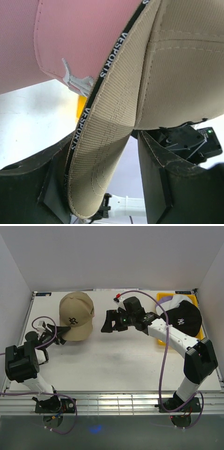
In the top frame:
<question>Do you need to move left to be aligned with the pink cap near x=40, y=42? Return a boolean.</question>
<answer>true</answer>
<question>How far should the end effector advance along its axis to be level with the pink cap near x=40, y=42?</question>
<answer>around 3.8 centimetres</answer>
